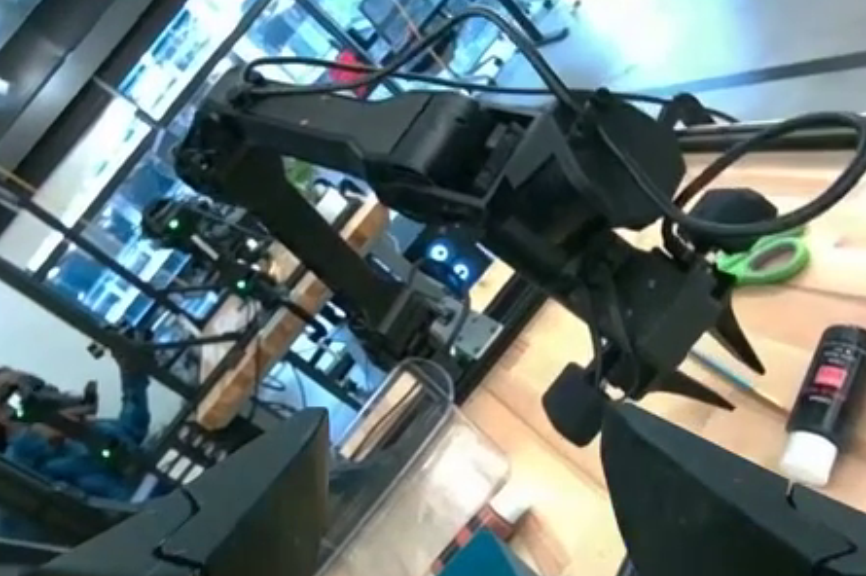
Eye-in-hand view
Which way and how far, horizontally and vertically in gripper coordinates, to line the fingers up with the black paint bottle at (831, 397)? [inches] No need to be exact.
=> Go 9 inches right and 4 inches down.
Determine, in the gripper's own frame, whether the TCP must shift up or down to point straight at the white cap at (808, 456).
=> You'd move down.
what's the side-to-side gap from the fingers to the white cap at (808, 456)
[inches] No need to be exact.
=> 9 inches right, roughly.
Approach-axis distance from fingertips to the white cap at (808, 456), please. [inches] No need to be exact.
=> It's 9 inches.
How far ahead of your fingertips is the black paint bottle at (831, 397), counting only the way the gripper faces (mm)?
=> 243 millimeters in the pointing direction.
